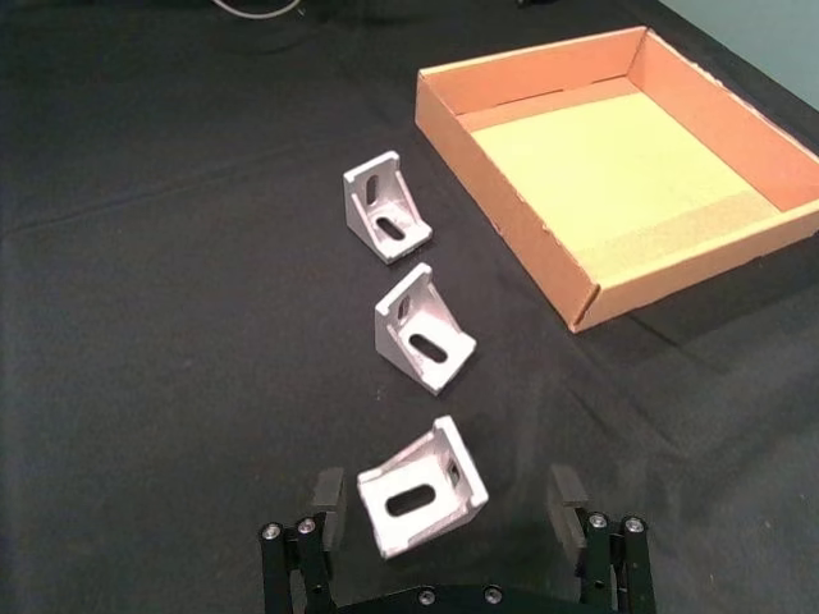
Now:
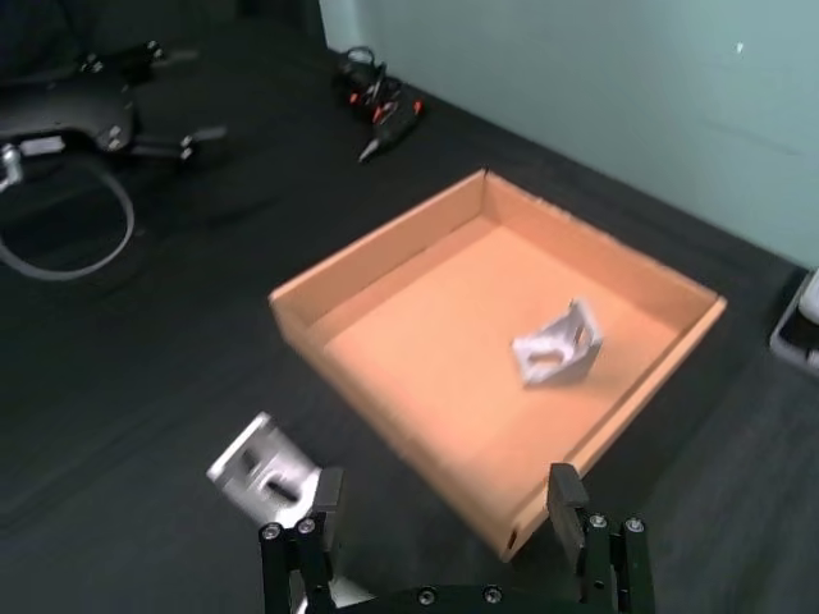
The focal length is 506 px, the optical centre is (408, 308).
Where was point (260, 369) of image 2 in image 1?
[390, 141]
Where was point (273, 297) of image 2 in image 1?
[423, 72]
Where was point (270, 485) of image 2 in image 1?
[383, 220]
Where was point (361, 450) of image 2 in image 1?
[465, 223]
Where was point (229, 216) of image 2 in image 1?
[386, 19]
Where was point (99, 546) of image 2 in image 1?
[234, 225]
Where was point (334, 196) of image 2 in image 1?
[487, 27]
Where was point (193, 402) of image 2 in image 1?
[328, 149]
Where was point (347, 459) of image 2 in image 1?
[451, 225]
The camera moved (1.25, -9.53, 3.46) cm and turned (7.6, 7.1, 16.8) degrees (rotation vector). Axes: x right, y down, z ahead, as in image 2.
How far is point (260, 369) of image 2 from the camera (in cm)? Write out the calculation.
Match in image 1: (390, 141)
Lens distortion: small
Corrected for the turn = (390, 141) rotated by (-7.6, -7.1, -16.8) degrees = (292, 231)
Shift in y = 231 - 369 = -138 px
Pixels from centre = 231 - 308 = -77 px
Depth = (focal length * move down - pixels from centre * move ahead) / shift = (506 * (-9.53) - (-77) * 3.46) / (-138) = (-4822.18 - (-266.42)) / (-138) = -4555.76 / (-138) = 33.0 cm
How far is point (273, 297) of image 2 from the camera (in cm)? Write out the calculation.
Match in image 1: (423, 72)
Lens distortion: small
Corrected for the turn = (423, 72) rotated by (-7.6, -7.1, -16.8) degrees = (305, 161)
Shift in y = 161 - 297 = -136 px
Pixels from centre = 161 - 308 = -147 px
Depth = (focal length * move down - pixels from centre * move ahead) / shift = (506 * (-9.53) - (-147) * 3.46) / (-136) = (-4822.18 - (-508.62)) / (-136) = -4313.56 / (-136) = 31.7 cm
